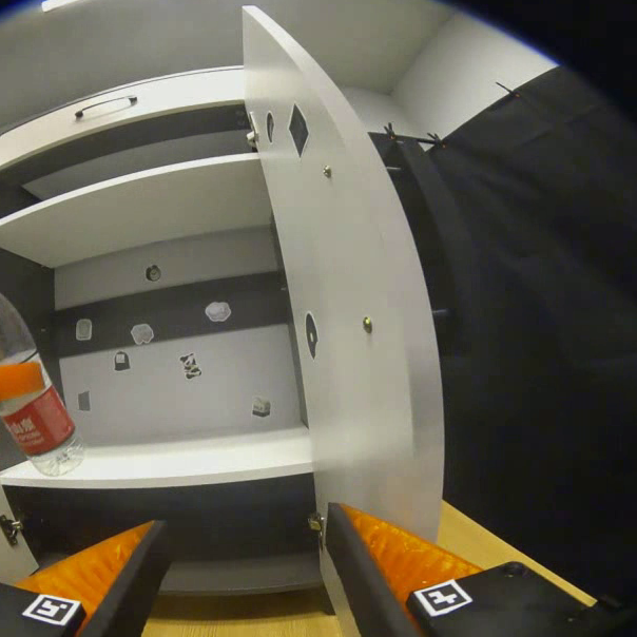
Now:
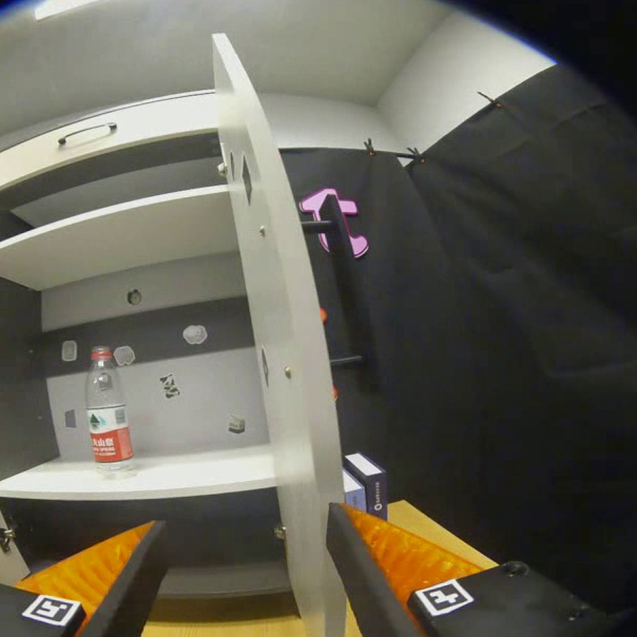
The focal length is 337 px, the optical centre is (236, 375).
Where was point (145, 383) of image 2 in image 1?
[164, 363]
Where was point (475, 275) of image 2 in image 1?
[500, 260]
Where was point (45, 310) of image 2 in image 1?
[59, 288]
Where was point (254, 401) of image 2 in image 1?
[283, 380]
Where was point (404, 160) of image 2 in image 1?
[425, 145]
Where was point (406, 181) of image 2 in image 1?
[429, 166]
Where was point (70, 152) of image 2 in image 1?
[87, 124]
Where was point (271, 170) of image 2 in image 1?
[339, 109]
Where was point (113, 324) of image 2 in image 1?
[130, 301]
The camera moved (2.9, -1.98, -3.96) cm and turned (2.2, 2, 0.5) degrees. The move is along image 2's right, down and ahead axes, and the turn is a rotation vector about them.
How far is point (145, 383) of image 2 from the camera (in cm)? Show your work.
Match in image 1: (164, 363)
Lens distortion: small
Corrected for the turn = (164, 363) rotated by (-2.2, -2, -0.5) degrees = (152, 377)
Shift in x = 152 - 145 = 7 px, too small to triangulate
Depth by eye ~ 78.2 cm
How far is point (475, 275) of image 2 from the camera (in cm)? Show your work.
Match in image 1: (500, 260)
Lens distortion: too large to triangulate
Depth by eye ~ 80.4 cm
